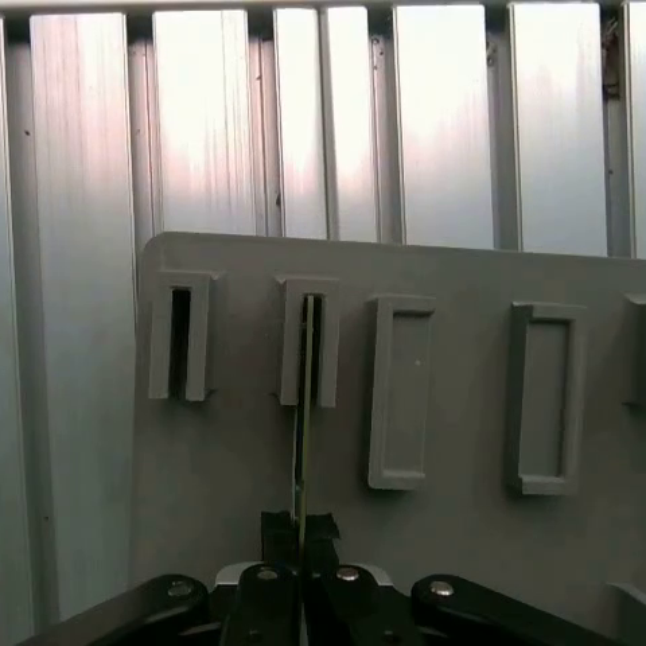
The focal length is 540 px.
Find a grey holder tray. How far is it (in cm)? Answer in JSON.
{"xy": [504, 434], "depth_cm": 17.0}
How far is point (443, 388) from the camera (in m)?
0.169
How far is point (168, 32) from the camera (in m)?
0.173
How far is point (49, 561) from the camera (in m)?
0.175
